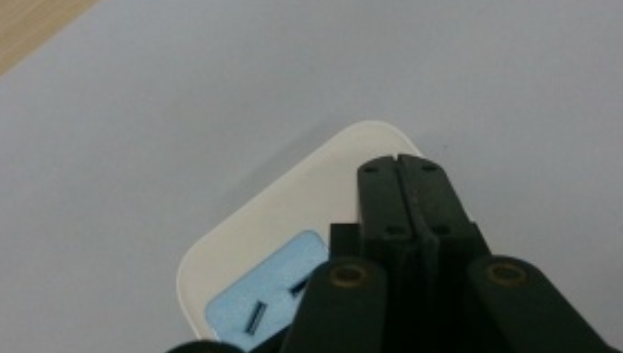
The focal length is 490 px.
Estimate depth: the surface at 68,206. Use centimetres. ~17.9 cm
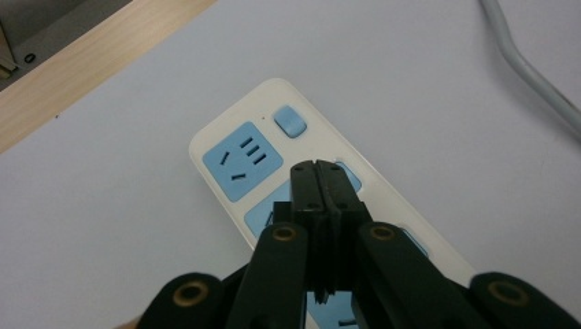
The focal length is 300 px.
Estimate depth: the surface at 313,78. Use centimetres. ~20.6 cm
